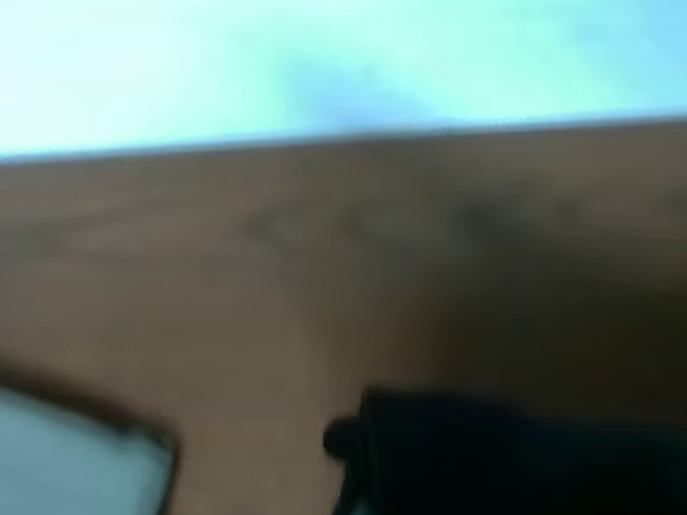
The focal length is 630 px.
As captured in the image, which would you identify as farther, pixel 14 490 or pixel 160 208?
pixel 160 208

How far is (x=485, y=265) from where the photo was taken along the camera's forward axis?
55.9 centimetres

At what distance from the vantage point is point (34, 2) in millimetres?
516

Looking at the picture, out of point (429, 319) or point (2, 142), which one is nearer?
point (429, 319)

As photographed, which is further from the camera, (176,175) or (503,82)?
(176,175)

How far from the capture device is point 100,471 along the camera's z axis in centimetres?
45.3

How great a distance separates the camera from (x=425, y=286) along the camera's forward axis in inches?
21.89

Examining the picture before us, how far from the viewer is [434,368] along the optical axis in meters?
0.518

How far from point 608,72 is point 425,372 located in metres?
0.324

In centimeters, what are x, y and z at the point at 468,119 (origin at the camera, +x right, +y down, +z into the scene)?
(12.5, -13.7, 62.1)

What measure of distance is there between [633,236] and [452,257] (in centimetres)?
17.0

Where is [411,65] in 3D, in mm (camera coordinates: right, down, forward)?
(62, -172, 563)

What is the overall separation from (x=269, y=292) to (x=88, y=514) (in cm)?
21.9

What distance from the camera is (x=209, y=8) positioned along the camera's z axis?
20.31 inches

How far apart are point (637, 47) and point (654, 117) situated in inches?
4.12

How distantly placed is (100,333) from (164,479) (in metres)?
0.157

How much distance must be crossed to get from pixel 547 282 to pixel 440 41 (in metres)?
0.230

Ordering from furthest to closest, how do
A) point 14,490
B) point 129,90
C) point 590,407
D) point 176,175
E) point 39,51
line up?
point 176,175, point 129,90, point 39,51, point 590,407, point 14,490

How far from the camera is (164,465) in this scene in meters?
0.470

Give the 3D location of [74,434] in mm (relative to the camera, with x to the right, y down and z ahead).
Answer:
(-187, 125, 465)

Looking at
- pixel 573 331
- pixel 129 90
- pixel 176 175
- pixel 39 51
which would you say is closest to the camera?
pixel 573 331

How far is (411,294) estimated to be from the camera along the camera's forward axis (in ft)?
1.815

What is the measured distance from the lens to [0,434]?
18.33 inches
